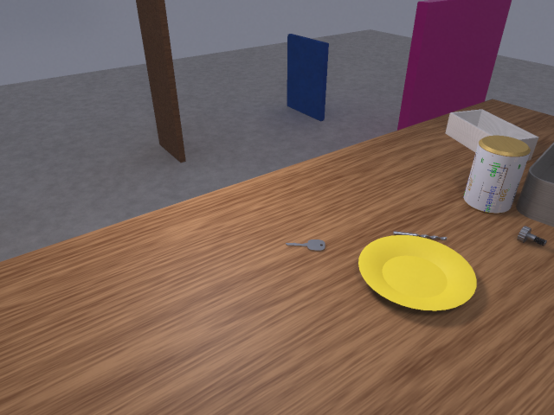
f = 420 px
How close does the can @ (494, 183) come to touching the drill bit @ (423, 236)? 108 mm
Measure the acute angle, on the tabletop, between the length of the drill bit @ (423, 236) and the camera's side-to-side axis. 12 deg
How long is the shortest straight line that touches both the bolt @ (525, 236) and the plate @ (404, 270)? 113 mm
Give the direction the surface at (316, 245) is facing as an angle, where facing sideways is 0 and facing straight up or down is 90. 88 deg
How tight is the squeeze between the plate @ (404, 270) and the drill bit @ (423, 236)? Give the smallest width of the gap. 21 mm
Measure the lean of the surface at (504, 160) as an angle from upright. 1 deg
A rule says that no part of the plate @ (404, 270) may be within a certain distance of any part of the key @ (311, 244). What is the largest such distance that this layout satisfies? 55 mm
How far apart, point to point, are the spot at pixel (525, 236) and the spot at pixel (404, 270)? 197 mm
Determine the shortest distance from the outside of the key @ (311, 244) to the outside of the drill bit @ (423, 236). 108 mm
